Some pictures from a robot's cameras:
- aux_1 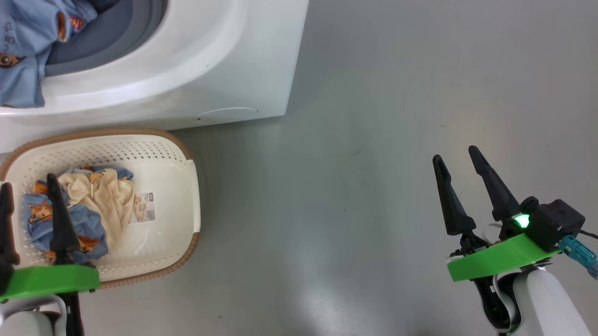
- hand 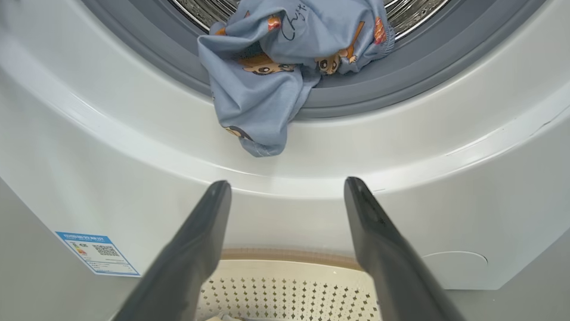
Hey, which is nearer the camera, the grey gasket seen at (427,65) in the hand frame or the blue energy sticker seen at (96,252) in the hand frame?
The grey gasket.
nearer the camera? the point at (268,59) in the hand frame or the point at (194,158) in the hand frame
The point at (268,59) in the hand frame.
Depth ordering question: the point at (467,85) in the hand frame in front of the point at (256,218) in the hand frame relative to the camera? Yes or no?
Yes.
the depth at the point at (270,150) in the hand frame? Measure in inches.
8.3 in.
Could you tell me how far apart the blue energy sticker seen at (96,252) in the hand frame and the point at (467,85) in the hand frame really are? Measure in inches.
16.8 in.
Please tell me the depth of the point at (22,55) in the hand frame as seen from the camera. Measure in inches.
7.6 in.
